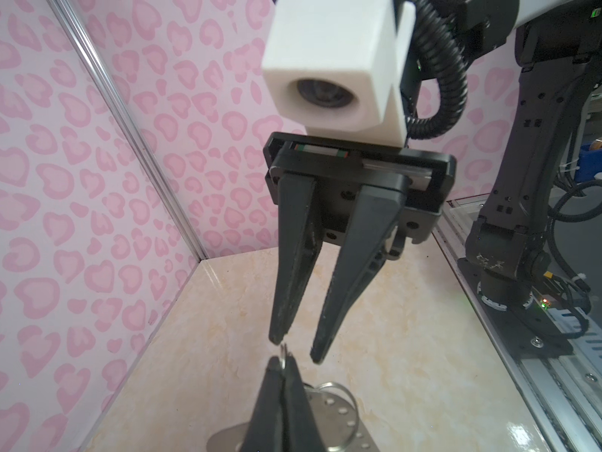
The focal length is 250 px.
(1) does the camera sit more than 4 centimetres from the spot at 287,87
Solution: yes
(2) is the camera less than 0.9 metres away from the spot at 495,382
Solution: yes
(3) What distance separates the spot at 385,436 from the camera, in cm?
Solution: approximately 35 centimetres
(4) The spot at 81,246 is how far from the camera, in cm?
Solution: approximately 52 centimetres
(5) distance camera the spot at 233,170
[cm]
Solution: approximately 74 centimetres
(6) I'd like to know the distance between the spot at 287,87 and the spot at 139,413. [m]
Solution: approximately 0.62 metres
